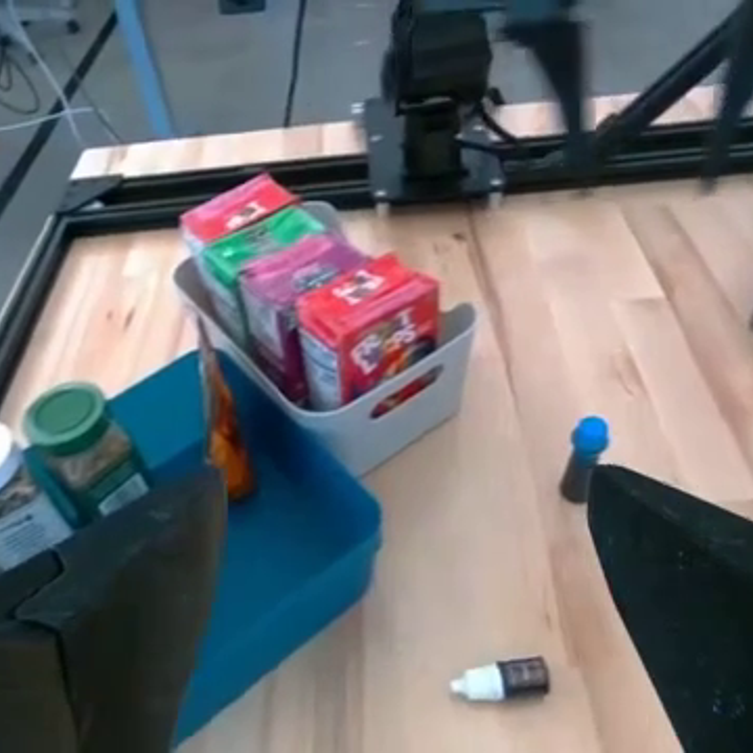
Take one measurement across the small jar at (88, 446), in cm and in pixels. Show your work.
Actual size ~ 4.0 cm
Opposite edges: (52, 469), (120, 427)
Size in pixels = sqrt((120 - 52)**2 + (469 - 427)**2) = 80 px
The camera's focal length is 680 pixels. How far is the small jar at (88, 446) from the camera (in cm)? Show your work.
Depth = focal length * actual size / size in pixels = 680 * 4.0 / 80 = 34.0 cm
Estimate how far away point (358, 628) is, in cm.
37.5
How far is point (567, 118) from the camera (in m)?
0.281
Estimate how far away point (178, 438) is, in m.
0.456
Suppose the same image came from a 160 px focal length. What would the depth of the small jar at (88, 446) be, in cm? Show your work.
Depth = focal length * actual size / size in pixels = 160 * 4.0 / 80 = 8.0 cm
